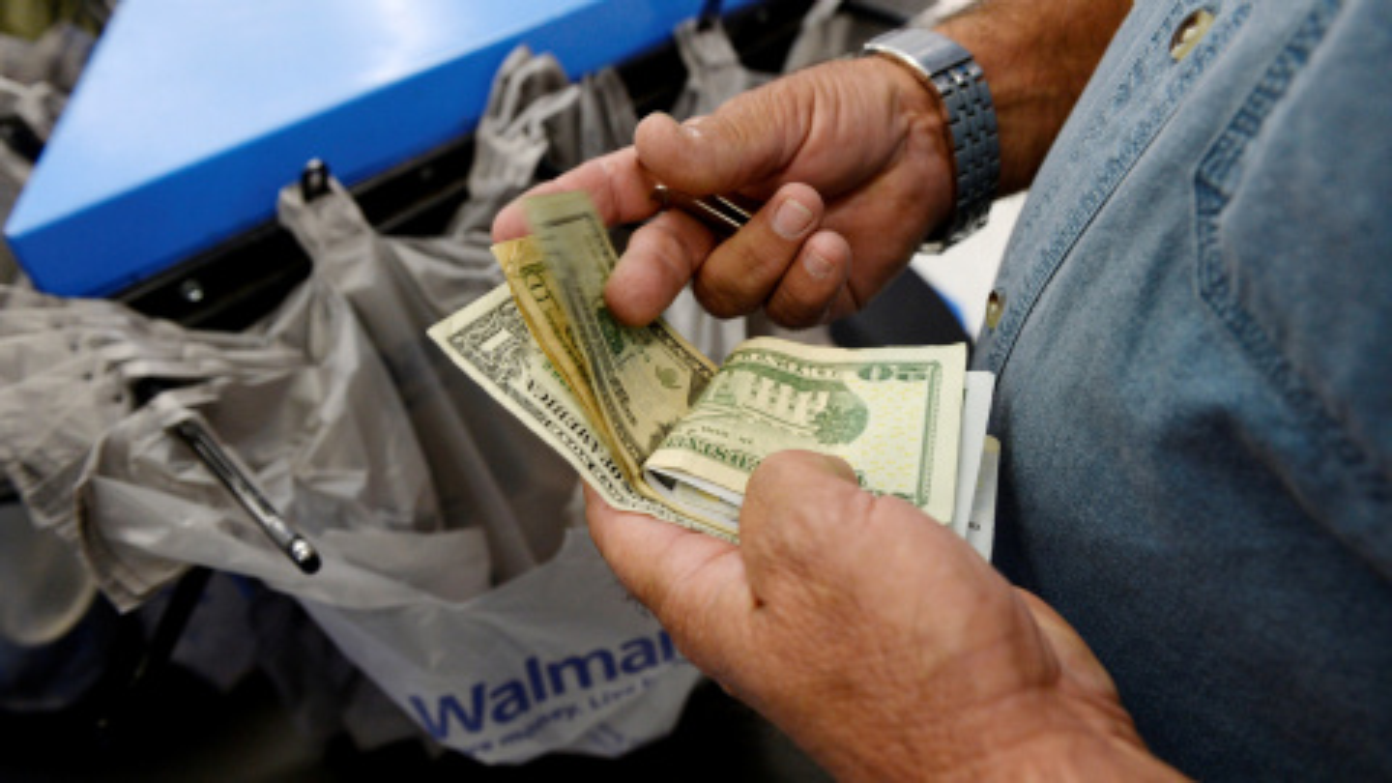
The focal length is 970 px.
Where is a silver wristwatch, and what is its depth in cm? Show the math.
Position in the image: (961, 120)
Edges: (926, 30), (984, 224)
Size in pixels = sqrt((984 - 926)**2 + (224 - 30)**2) = 202 px
Actual size ~ 6.3 cm
Distance = focal length * actual size / size in pixels = 970 * 6.3 / 202 = 30.3 cm
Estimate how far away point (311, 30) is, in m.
0.325
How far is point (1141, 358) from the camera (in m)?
0.185
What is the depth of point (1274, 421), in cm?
15.8
